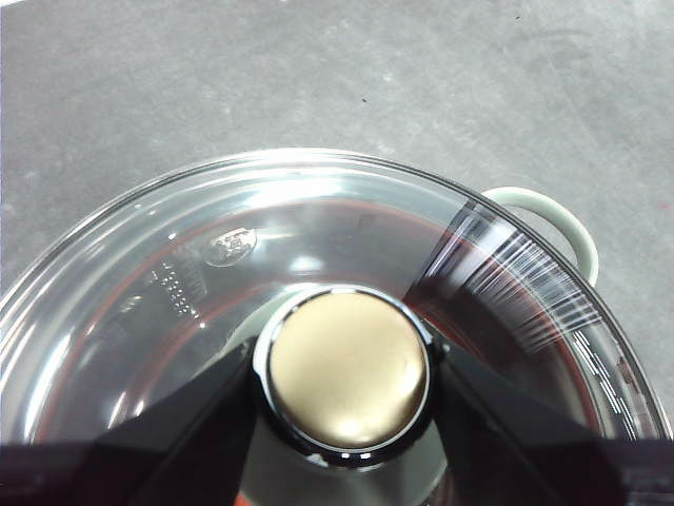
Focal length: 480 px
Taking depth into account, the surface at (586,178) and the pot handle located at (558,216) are 20.4 cm apart.
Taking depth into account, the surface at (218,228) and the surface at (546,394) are 14.8 cm apart.
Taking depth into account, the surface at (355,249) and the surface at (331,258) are 1.2 cm apart.
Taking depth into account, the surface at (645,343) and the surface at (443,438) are 29.4 cm apart.
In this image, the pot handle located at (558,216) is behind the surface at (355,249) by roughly 3.5 cm.
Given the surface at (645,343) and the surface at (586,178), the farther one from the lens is the surface at (586,178).
